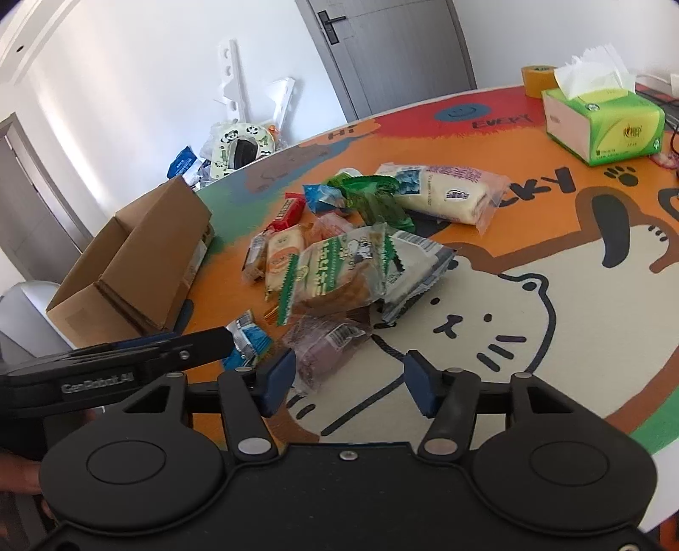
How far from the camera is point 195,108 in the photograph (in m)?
1.649

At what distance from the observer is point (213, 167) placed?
161.3 cm

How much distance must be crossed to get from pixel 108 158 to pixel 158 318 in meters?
2.490

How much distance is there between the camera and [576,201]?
21.4 cm

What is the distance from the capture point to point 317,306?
0.187m

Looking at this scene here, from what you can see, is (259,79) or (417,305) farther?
(259,79)

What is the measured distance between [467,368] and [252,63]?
1.993 m

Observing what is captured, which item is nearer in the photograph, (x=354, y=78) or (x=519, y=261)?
(x=519, y=261)

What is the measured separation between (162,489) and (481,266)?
8.44 inches

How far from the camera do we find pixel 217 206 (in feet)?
1.612

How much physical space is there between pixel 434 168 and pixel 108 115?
2.499m

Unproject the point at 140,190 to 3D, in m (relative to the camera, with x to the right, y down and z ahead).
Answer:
(-1.633, -0.697, 2.018)

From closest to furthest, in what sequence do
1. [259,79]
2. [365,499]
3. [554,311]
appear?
[365,499] → [554,311] → [259,79]

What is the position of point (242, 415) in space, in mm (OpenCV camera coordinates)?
(-26, 32, 68)

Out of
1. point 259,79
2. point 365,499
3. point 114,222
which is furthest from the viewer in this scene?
point 259,79

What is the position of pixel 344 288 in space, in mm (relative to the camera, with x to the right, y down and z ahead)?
(-3, 5, 180)

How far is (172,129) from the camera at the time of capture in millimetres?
1726

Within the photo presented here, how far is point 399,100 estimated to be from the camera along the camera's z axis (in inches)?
66.95

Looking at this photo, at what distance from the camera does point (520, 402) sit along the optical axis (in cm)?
7.1

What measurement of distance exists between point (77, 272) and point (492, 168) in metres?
0.503

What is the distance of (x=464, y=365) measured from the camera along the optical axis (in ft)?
0.536

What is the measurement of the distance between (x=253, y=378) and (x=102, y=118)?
2613 millimetres
